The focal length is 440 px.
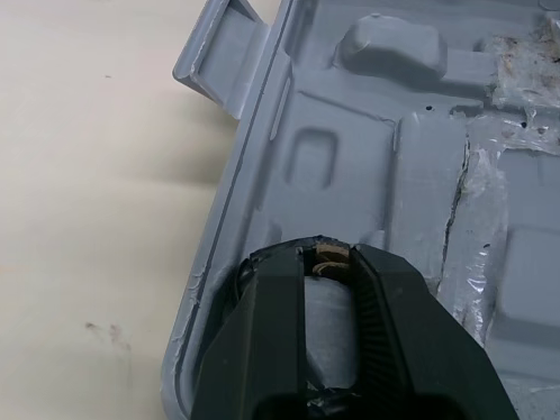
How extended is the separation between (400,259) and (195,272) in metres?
0.045

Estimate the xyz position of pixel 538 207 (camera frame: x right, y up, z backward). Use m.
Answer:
(0.069, 0.001, -0.115)

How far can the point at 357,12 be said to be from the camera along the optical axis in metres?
0.165

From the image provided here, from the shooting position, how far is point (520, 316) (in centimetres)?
10.0

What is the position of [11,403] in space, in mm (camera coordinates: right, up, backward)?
(-63, -46, -103)

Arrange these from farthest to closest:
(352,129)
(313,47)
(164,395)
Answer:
1. (313,47)
2. (352,129)
3. (164,395)

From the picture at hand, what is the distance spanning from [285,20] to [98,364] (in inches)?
4.55

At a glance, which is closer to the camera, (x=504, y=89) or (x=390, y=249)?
(x=390, y=249)

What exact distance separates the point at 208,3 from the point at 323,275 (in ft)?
0.279

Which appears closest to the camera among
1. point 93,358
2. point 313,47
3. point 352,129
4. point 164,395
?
point 164,395

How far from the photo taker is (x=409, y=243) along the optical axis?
10.8cm

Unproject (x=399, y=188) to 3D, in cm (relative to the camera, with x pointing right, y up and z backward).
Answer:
(3.1, 0.6, -11.5)

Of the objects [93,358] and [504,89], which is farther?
[504,89]

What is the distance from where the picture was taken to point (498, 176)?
0.121 metres

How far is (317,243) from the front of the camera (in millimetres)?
105

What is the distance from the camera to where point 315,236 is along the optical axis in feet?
0.364

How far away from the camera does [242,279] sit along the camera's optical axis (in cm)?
9.9

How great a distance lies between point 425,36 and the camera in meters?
0.140

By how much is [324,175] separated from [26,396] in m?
0.092

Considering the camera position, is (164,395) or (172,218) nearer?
(164,395)

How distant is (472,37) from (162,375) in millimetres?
149

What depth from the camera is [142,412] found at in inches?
3.87

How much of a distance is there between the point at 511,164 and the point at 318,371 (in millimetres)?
82
